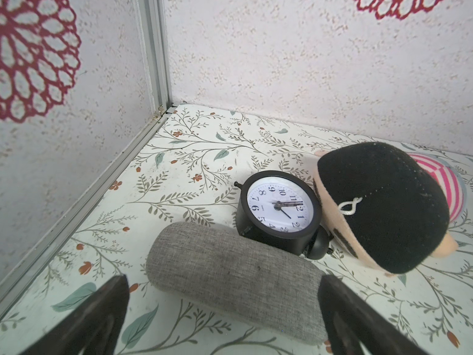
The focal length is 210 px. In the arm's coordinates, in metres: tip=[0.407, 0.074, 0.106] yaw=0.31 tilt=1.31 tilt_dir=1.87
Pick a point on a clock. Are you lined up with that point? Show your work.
Clock: at (279, 205)
Where the gripper would land if lowered straight down: (224, 340)
Offset right in the image: about 0.057 m
Offset up in the image: about 0.103 m
Image right, in the arm's axes = (cos(yaw), sin(yaw)) = (cos(0.31), sin(0.31)) = (0.952, 0.305)
Image up, in the arm's axes = (-sin(yaw), cos(yaw)) = (-0.305, 0.952)
Move = offset right * image right + offset up * image up = 0.057 * (0.952, 0.305) + 0.103 * (-0.305, 0.952) = (0.023, 0.115) m
New position = tip + move = (0.407, 0.074) + (0.023, 0.115) = (0.430, 0.189) m
Length of the move = sqrt(0.023^2 + 0.115^2) = 0.117 m
Lined up (within 0.02 m)? 0.117 >= 0.02, so no
